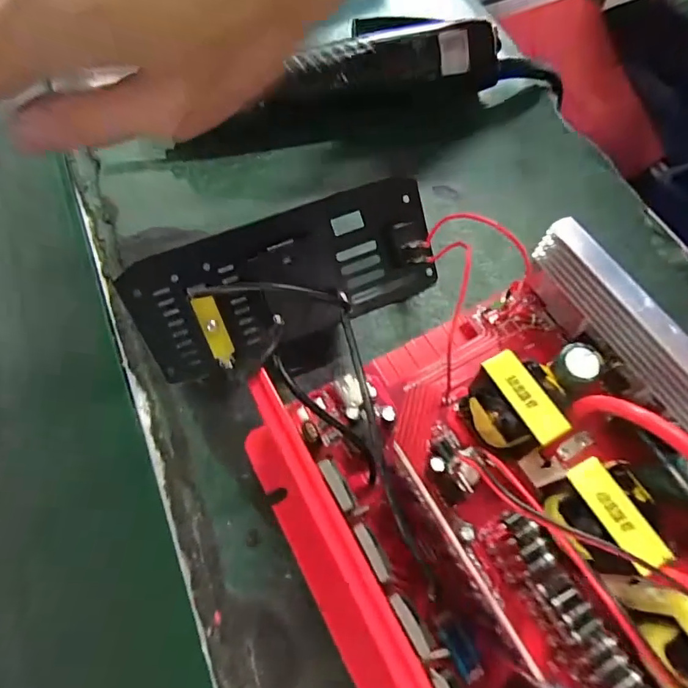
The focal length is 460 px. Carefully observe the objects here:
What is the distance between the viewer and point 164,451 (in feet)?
0.655

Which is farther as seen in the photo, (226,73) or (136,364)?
(136,364)

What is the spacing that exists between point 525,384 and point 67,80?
183 millimetres

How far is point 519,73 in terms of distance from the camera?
280 millimetres

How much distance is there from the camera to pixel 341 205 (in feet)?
0.700

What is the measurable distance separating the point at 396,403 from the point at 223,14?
0.150 m

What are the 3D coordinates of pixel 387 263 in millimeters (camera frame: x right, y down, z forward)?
(21, -39, 223)

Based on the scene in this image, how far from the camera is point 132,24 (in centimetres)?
14.2

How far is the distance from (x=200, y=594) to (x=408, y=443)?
0.324ft

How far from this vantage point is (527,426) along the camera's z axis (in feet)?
0.507

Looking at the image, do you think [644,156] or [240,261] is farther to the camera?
[644,156]

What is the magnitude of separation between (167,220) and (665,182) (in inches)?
35.27

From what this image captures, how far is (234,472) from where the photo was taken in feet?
0.632

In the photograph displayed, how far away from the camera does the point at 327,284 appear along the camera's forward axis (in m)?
0.218

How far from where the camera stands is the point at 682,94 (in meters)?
0.959

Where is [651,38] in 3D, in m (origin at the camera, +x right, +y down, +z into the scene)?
(0.602, -0.600, 0.904)

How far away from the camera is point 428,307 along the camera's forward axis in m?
0.231

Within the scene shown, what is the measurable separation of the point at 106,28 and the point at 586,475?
0.205 meters

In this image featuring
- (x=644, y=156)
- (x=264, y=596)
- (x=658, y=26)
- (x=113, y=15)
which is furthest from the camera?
(x=644, y=156)

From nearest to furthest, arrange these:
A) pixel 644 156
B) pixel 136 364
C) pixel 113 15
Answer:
pixel 113 15 → pixel 136 364 → pixel 644 156

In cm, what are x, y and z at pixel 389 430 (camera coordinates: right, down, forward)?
(1.8, 3.5, 18.6)

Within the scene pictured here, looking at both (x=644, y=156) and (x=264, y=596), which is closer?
(x=264, y=596)

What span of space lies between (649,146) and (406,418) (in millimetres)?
1163
